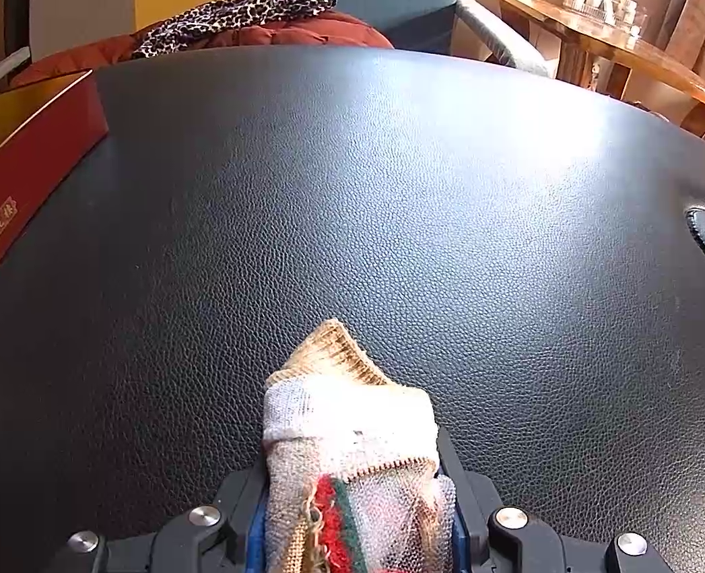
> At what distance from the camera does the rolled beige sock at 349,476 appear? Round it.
Approximately 8 cm.
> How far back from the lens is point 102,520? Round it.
About 10 cm.
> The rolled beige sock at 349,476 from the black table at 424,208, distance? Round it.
I'd say 16 cm.
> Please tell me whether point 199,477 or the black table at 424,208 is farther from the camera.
The black table at 424,208 is more distant.
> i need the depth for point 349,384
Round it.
The camera is 11 cm from point 349,384.
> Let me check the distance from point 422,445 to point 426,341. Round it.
That's roughly 7 cm.
